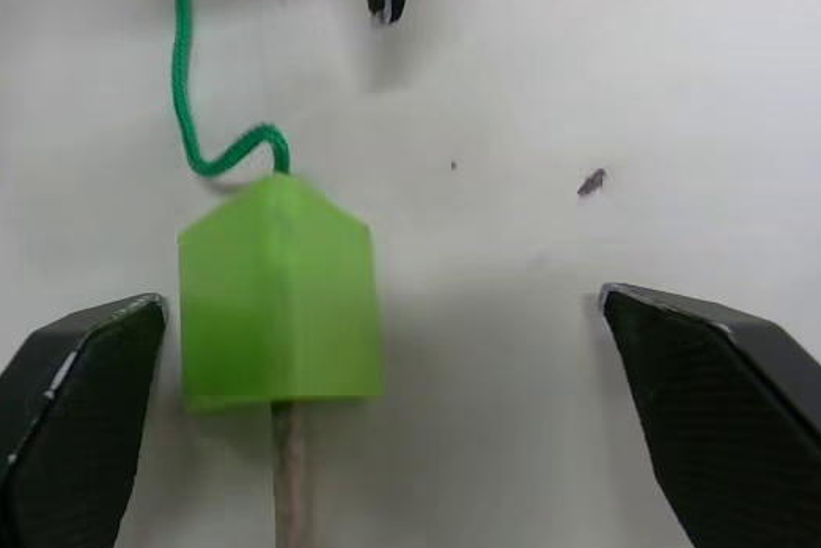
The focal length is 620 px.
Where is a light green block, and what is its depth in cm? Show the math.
Position in the image: (279, 315)
Edge pixels: (267, 177), (284, 400)
Size in pixels = √((284 − 267)² + (400 − 177)²) = 224 px
Actual size ≈ 3.1 cm
Depth = focal length × actual size ÷ size in pixels = 620 × 3.1 ÷ 224 = 8.6 cm
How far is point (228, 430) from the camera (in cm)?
9.7
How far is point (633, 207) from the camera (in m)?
0.104
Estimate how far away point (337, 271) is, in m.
0.093
